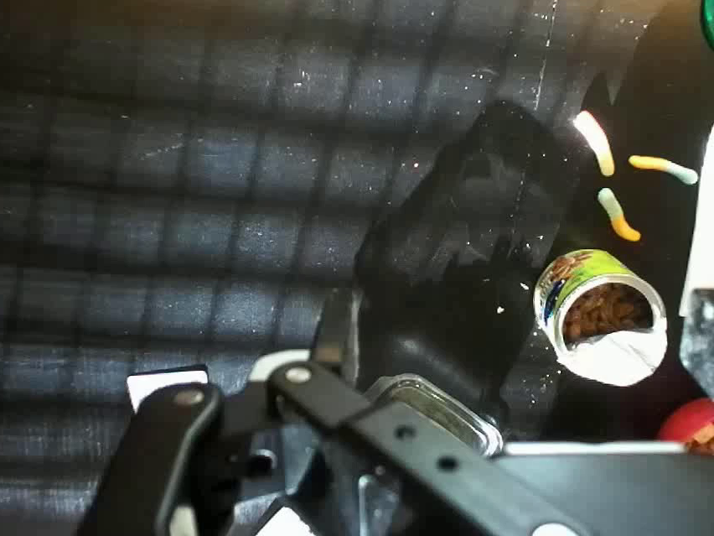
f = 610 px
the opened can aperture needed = 108 millimeters.
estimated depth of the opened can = 459 millimeters.
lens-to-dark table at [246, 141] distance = 465 millimeters.
